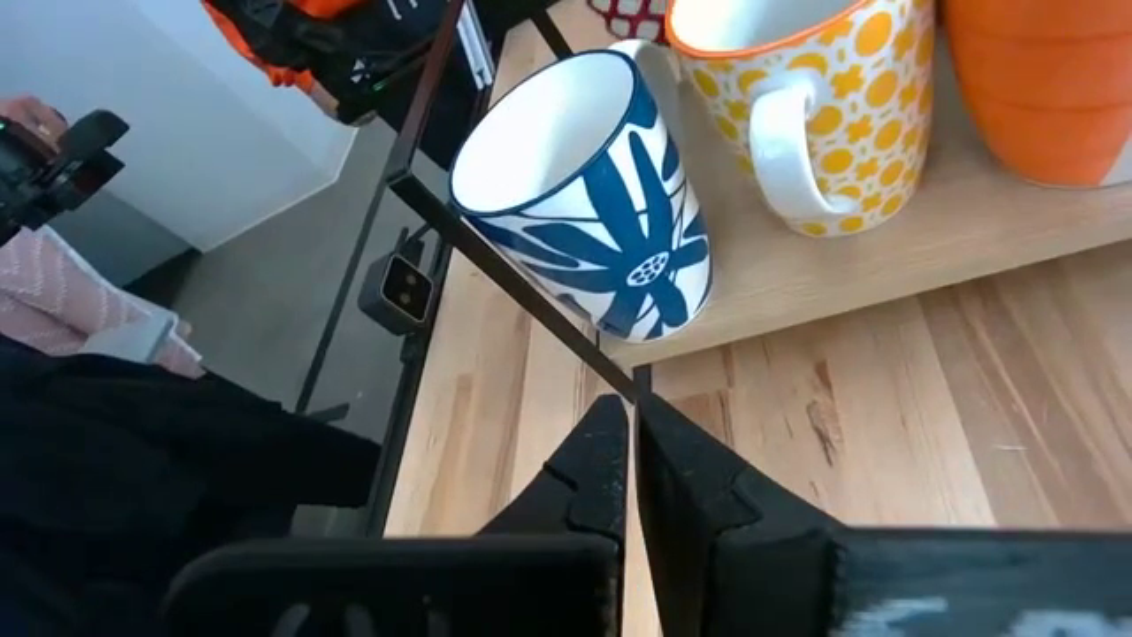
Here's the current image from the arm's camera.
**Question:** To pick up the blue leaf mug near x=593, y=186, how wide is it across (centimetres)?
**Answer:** Close to 8.2 cm.

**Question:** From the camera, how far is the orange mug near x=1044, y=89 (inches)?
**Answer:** It's about 6.9 in away.

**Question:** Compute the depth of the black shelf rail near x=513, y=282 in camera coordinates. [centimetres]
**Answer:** 23.1 cm, roughly.

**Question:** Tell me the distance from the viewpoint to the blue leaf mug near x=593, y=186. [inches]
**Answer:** Close to 7.5 in.

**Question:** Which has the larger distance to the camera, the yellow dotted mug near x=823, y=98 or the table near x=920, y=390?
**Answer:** The more distant is the table.

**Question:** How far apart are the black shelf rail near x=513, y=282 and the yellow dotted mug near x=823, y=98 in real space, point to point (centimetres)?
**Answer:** About 12.8 cm apart.

